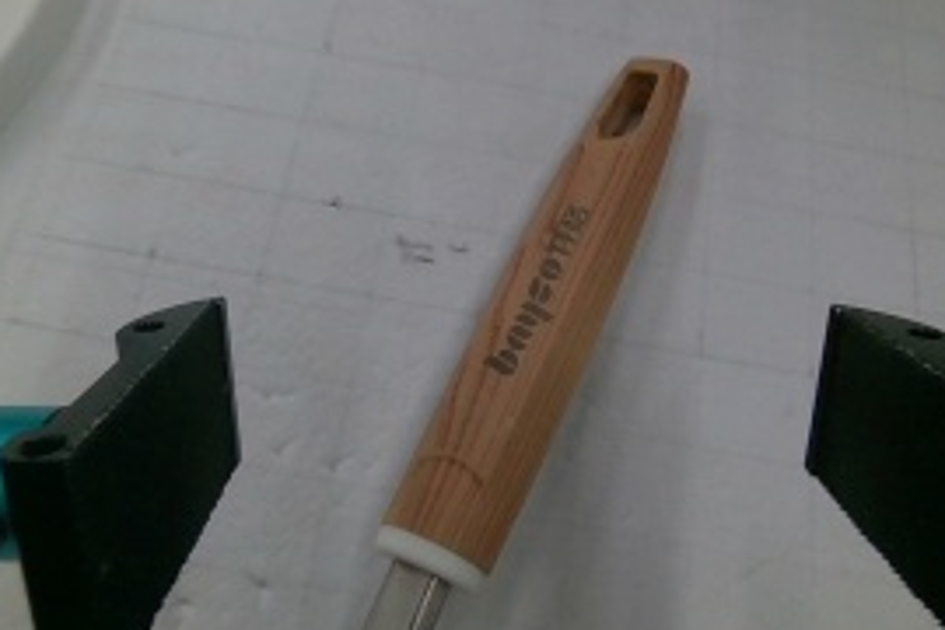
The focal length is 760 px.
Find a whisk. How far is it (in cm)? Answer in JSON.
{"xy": [547, 320], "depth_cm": 13.8}
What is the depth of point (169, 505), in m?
0.082
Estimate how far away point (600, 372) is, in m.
0.158
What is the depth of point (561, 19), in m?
0.189
